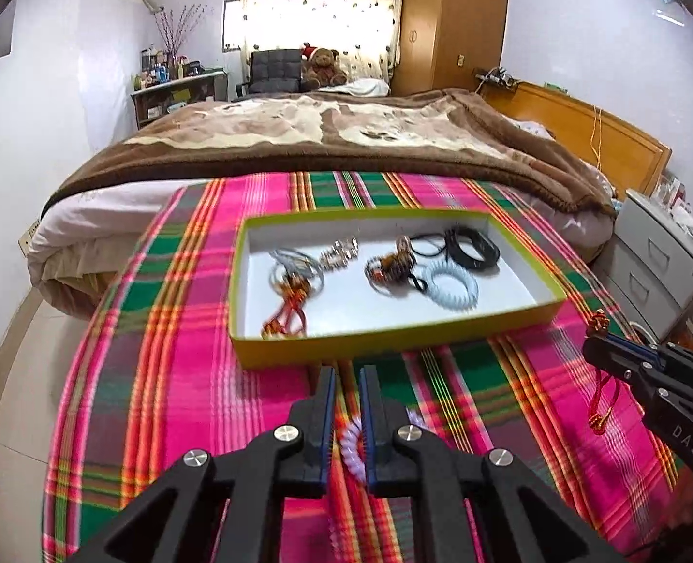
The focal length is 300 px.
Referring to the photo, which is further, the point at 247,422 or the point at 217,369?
the point at 217,369

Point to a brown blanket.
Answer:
[331, 144]

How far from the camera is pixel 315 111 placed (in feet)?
3.86

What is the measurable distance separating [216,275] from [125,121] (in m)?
2.31

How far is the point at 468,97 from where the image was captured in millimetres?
1500

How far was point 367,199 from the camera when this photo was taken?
1.258 feet

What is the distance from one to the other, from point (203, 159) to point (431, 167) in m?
0.47

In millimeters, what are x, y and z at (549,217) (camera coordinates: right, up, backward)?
(535, 177, -643)

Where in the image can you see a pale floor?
(35, 384)

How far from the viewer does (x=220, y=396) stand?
167 mm

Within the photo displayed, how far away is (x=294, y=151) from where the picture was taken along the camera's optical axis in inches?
21.38

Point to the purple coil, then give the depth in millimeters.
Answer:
(352, 447), 151 millimeters

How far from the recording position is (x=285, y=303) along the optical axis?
0.733 feet

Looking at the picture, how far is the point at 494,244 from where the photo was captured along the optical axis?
1.041ft

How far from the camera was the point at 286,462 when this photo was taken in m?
0.07

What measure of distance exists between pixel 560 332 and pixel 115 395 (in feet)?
1.24

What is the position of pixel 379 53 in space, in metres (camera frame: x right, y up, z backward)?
(0.287, 1.988, -2.014)

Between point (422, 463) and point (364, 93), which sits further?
point (364, 93)

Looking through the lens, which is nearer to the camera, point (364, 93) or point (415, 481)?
point (415, 481)

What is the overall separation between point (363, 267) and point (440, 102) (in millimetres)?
1695
